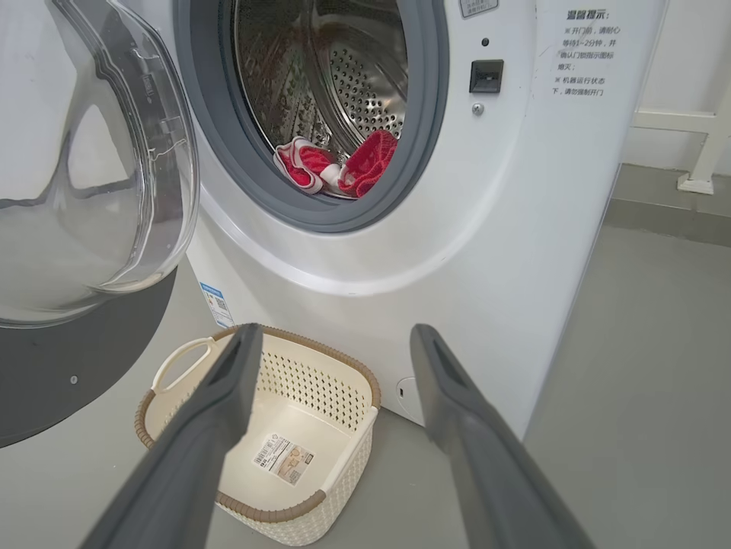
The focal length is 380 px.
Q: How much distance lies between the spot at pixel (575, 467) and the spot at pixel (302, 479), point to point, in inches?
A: 13.5 in
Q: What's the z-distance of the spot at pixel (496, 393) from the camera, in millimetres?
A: 414 mm
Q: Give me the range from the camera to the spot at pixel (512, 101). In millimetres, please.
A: 271 mm
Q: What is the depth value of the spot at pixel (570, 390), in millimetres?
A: 581 mm
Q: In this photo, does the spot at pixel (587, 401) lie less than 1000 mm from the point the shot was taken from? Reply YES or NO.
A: YES
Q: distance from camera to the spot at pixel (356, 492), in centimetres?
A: 47.0 cm
